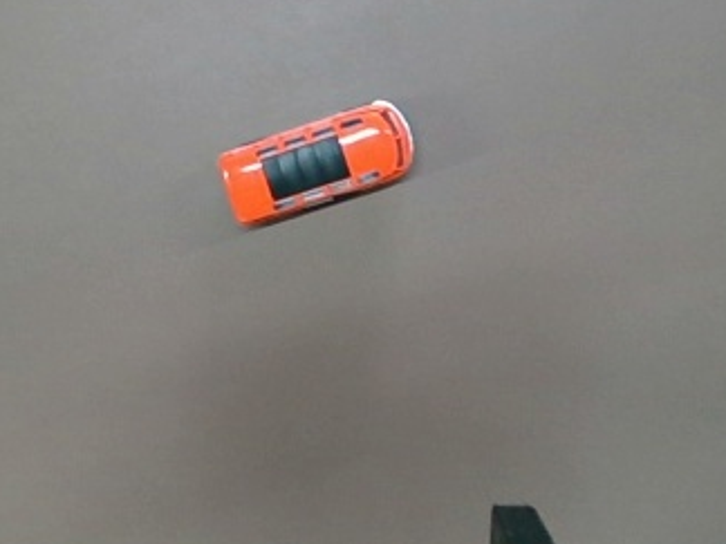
Say the depth of point (178, 256). [mm]
approx. 592 mm
Tell me the distance from the viewpoint to point (326, 110). [mm]
approx. 574 mm
At what distance from the camera does point (408, 533) appear? [mm]
approx. 628 mm
Is point (592, 88) less than 200 mm from the camera?
no
